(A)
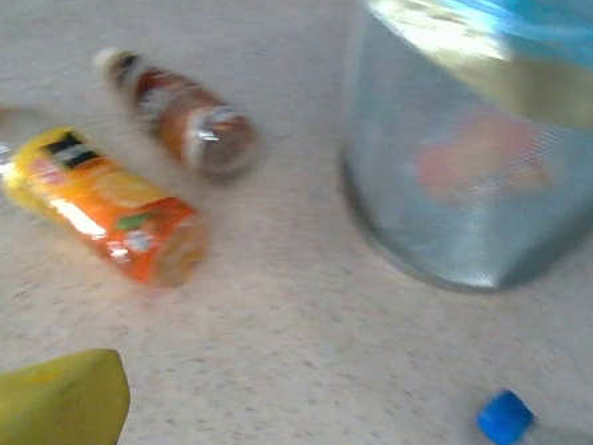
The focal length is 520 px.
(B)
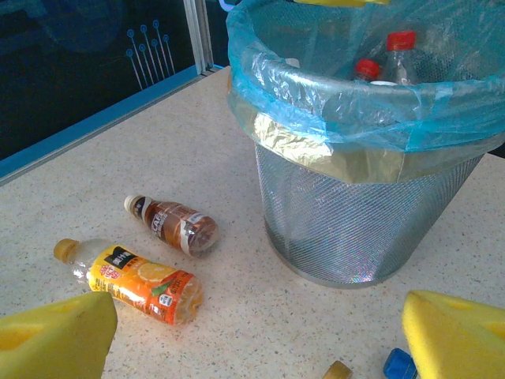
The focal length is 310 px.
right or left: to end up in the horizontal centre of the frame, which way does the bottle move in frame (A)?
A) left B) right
B)
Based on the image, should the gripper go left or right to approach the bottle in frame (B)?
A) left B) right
A)
